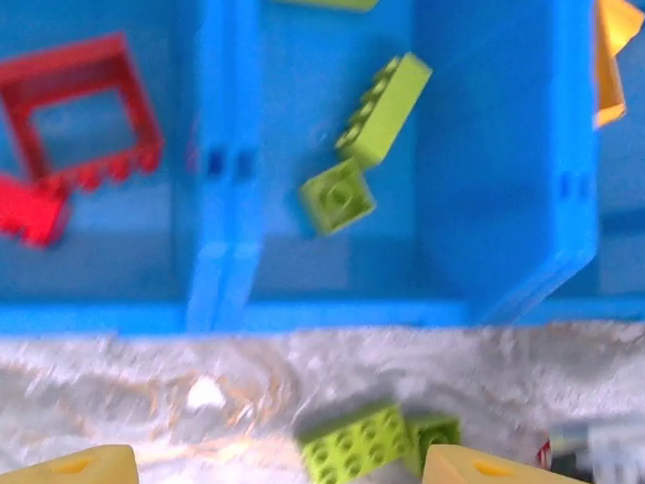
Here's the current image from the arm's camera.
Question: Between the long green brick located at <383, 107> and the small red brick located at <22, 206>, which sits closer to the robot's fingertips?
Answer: small red brick

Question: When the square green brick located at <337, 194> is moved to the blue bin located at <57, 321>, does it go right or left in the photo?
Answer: left

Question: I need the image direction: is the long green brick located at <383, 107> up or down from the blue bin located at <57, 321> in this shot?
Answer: up

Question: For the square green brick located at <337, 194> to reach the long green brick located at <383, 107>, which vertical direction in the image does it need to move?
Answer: up

